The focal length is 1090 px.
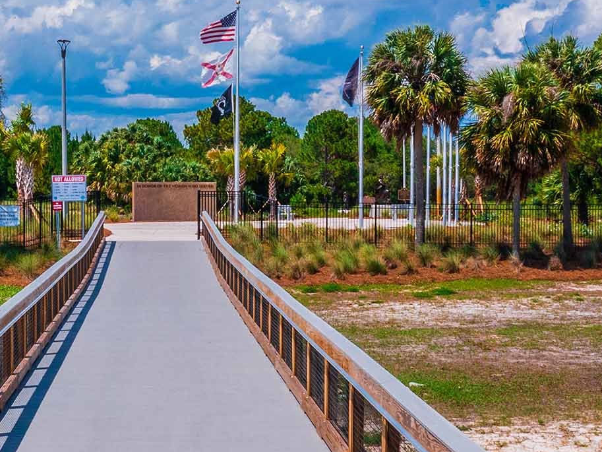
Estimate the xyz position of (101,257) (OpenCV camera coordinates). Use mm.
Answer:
(-6019, 938, 32412)

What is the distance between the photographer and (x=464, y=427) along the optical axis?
40.5 ft

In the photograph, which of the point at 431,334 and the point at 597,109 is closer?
the point at 431,334

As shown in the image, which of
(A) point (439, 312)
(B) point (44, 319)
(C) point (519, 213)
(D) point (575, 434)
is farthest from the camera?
(C) point (519, 213)

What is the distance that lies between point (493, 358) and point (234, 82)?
27.9 meters

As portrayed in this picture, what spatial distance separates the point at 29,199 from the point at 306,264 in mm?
34216

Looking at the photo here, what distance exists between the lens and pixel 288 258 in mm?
35313

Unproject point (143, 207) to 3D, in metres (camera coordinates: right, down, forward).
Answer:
(-8.03, -0.94, 54.82)

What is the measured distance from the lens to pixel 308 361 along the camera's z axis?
36.0 ft

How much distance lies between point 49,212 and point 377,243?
30.5 meters

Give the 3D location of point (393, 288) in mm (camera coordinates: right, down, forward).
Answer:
(2653, 1817, 32546)

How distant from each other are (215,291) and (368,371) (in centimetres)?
1622

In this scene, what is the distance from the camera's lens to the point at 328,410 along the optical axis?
9.63m

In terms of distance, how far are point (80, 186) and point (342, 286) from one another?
1226 centimetres

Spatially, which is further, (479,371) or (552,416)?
(479,371)

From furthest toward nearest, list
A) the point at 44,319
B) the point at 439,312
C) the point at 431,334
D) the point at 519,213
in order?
1. the point at 519,213
2. the point at 439,312
3. the point at 431,334
4. the point at 44,319

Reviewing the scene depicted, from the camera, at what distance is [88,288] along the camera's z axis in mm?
24141

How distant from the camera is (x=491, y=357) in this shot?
59.6 ft

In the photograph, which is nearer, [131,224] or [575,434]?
[575,434]

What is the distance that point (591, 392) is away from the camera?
15.0 meters

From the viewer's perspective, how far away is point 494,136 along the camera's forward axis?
37642 millimetres

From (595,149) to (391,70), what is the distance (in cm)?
1971

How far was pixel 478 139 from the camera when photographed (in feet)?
125
